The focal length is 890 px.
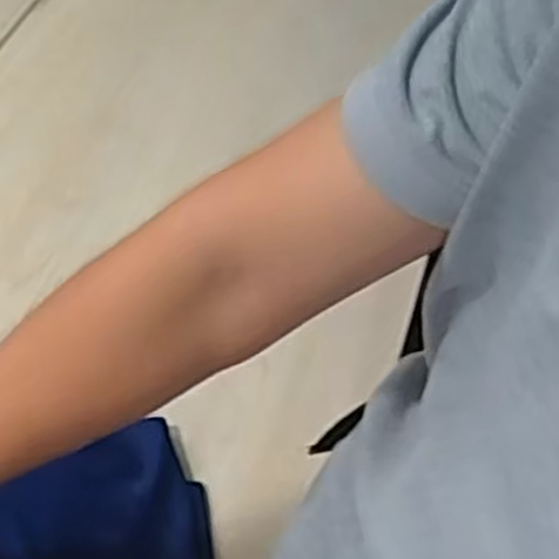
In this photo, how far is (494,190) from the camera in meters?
0.350

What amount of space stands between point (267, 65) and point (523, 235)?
2.391 feet

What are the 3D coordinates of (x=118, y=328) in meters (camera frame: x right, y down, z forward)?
(-0.079, 0.023, 0.430)

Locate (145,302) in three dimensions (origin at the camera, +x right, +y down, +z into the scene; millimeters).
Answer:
(-65, 11, 426)

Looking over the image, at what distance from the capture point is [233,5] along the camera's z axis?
42.79 inches

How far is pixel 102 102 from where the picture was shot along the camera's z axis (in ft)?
3.161

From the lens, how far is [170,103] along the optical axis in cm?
98.6

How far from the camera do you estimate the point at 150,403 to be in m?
0.448

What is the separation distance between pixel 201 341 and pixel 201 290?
0.026 m

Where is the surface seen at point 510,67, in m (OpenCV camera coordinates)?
(0.080, -0.076, 0.324)

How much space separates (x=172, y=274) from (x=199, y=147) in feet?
1.866

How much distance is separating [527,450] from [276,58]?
78.9cm

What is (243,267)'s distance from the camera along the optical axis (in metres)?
0.415

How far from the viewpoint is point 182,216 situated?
1.371 feet

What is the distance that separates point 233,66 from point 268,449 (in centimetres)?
47.3

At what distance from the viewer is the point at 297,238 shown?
40.7 centimetres

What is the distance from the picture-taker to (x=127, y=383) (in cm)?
43.7

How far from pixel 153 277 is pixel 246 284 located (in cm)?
4.4
